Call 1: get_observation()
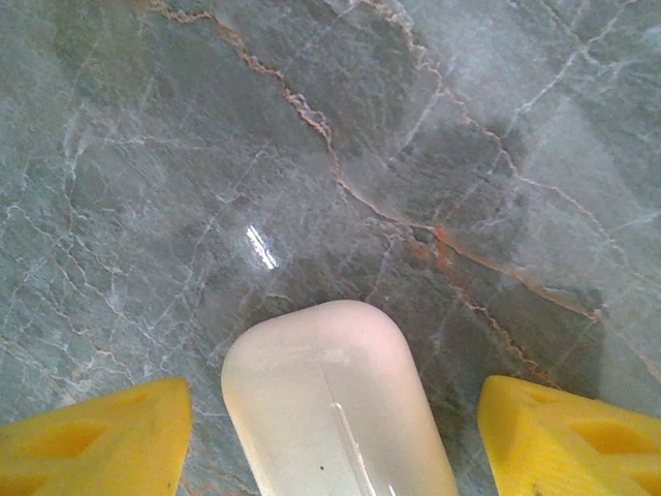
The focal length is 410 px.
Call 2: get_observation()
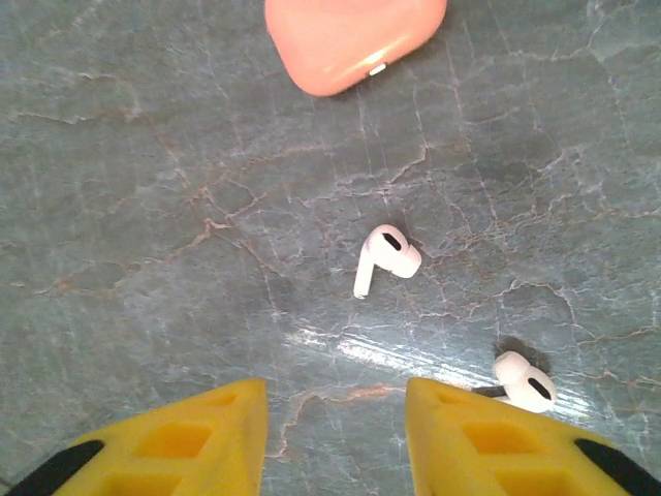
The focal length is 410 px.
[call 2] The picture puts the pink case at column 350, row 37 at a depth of 13.2 cm.
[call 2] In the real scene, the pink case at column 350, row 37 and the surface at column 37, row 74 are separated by 18.6 cm, point to point.
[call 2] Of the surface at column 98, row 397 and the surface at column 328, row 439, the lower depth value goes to the surface at column 328, row 439.
